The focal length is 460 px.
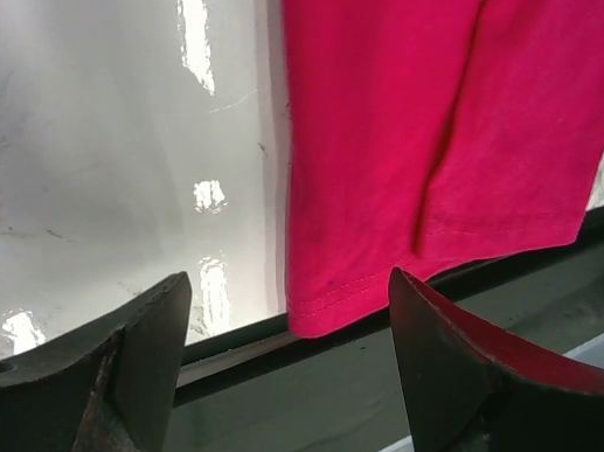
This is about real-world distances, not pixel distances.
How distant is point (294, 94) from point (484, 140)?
9.5 cm

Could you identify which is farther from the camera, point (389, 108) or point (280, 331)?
point (280, 331)

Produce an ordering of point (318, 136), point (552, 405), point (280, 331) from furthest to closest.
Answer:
point (280, 331) → point (318, 136) → point (552, 405)

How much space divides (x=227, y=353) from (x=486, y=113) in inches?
5.97

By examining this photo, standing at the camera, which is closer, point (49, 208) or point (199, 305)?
point (49, 208)

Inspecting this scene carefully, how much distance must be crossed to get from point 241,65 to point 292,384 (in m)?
0.16

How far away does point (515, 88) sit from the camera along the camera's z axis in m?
0.19

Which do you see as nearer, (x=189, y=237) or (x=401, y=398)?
(x=189, y=237)

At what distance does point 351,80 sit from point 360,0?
0.02m

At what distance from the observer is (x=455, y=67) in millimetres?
174

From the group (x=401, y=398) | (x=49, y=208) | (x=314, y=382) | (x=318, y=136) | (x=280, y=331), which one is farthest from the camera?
(x=401, y=398)

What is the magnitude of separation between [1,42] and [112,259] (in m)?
0.07

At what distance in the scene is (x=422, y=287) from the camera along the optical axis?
0.13 m

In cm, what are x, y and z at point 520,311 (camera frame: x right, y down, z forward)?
(14.9, 5.8, 31.3)

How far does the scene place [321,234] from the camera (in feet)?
0.58

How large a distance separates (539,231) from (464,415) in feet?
0.63

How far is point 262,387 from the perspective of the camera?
21.7 centimetres

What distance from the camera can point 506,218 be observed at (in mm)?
232

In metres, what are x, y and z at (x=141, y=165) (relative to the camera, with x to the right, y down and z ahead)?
(-0.049, -0.019, 0.139)

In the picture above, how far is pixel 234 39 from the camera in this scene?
0.14 m

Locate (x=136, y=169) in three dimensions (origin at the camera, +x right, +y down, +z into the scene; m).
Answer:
(-0.051, -0.017, 0.139)

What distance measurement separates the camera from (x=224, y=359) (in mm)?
206

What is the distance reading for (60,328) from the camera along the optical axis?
0.502 feet
